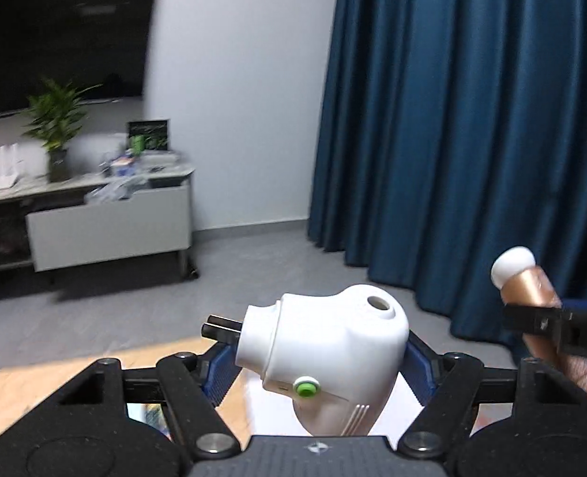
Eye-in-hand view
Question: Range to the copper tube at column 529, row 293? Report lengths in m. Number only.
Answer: 0.16

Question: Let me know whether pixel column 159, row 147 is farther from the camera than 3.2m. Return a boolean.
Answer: false

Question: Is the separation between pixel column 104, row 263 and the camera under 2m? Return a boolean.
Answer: true

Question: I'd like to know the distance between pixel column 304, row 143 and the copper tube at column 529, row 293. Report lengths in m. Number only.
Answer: 1.78

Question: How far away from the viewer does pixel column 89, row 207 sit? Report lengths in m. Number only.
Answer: 1.03

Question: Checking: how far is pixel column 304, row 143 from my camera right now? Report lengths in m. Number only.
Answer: 1.86

